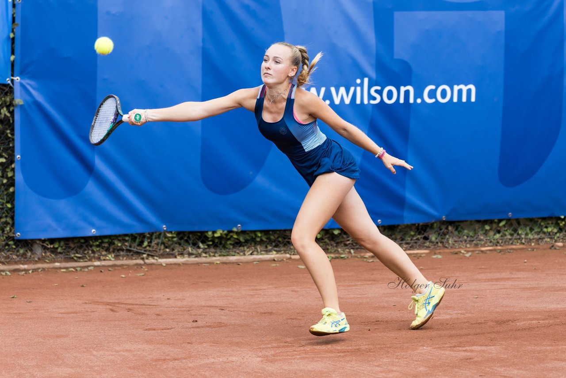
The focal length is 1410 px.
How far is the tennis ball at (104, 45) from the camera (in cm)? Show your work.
Edges: (94, 45), (114, 45)
Actual size ≈ 13.9 cm
Apparent size = 114 - 94 = 20 px
Depth = focal length * actual size / apparent size = 1410 * 13.9 / 20 = 980.0 cm
